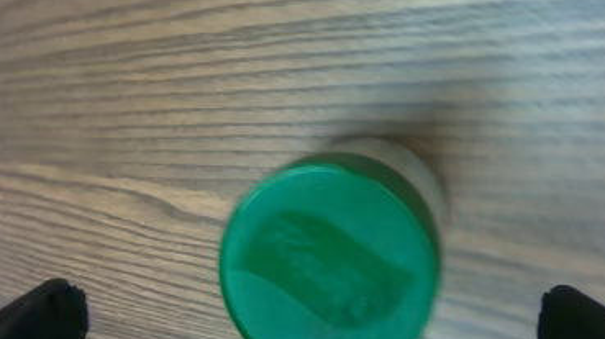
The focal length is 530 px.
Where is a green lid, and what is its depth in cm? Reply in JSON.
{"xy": [330, 243], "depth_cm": 14.2}
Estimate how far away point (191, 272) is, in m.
0.258
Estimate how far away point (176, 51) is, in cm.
25.6
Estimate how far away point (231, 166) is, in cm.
25.0
